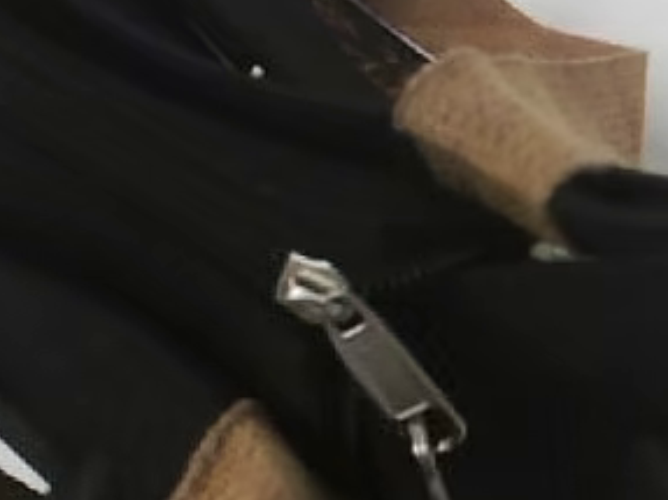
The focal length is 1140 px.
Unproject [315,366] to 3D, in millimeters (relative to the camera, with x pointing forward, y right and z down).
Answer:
(205, -3, 21)

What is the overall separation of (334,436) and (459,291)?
3.7 cm

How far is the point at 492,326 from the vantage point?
0.199 metres

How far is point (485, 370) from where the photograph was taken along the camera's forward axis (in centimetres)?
20.2

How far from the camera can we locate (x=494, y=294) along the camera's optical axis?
0.645ft

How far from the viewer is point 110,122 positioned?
0.220m

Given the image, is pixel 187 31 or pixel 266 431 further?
pixel 187 31

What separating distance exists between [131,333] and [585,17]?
0.196 m

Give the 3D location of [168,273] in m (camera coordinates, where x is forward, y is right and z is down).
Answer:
(0.215, -0.031, 0.004)

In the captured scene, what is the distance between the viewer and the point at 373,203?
20.6 centimetres

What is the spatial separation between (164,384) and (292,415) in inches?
0.93

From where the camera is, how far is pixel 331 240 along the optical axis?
0.203 m

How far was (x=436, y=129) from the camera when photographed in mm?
201

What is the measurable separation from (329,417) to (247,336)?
21mm

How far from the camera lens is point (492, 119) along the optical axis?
0.198 m

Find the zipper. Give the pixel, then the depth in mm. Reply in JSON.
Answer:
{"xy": [378, 370], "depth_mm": 195}
